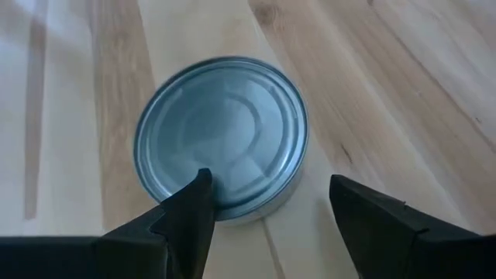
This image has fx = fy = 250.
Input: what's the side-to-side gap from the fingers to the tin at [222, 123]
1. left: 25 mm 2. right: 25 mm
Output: 1.
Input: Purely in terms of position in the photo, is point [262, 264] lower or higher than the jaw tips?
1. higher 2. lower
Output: 2.
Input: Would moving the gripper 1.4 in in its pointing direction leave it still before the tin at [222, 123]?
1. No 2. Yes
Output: 1.
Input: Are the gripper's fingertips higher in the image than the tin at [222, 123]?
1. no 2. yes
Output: 1.
